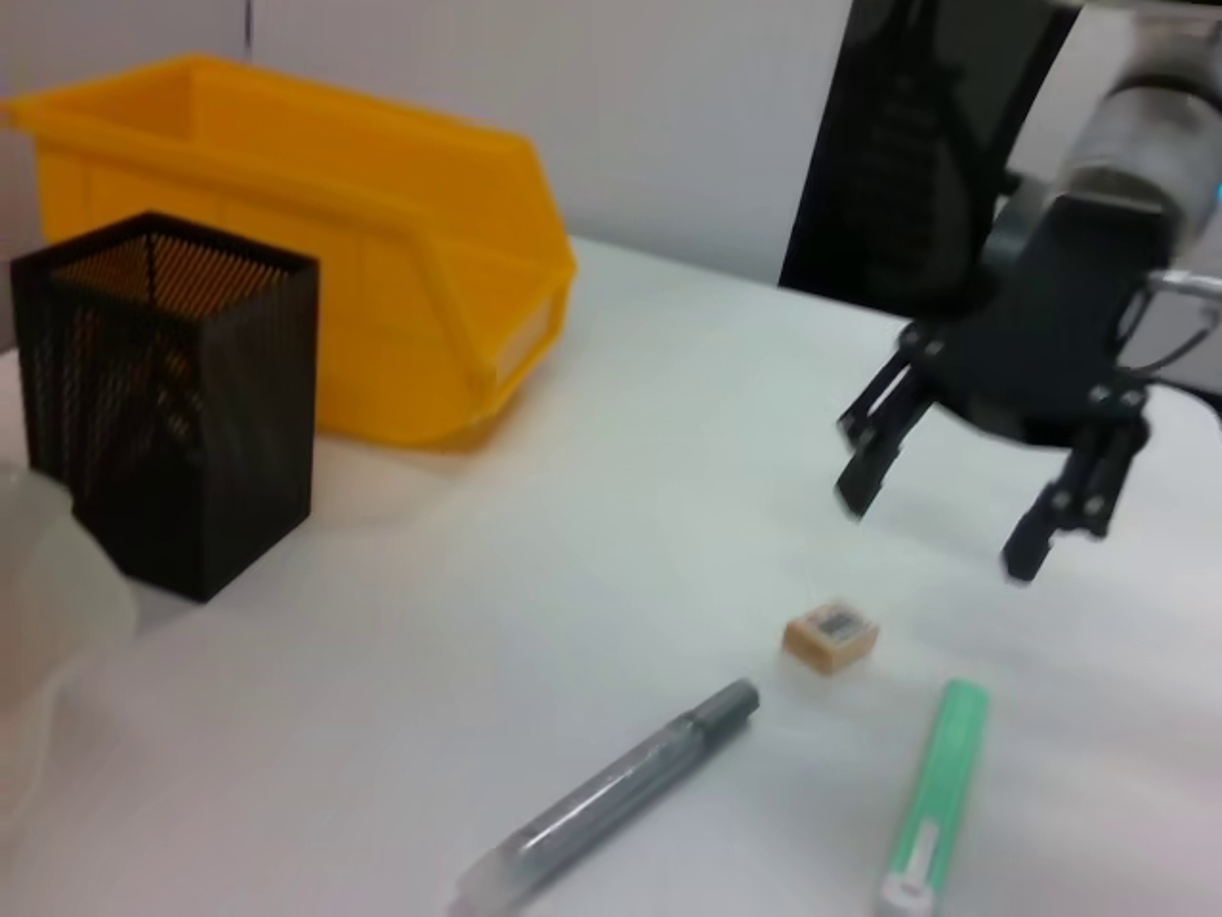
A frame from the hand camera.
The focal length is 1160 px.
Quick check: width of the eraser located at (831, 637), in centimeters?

Roughly 3 centimeters.

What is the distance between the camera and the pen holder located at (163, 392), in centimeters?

Roughly 37 centimeters.

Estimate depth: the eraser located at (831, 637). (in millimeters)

Roughly 430 millimeters.

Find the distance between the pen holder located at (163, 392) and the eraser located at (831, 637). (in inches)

Roughly 10 inches.

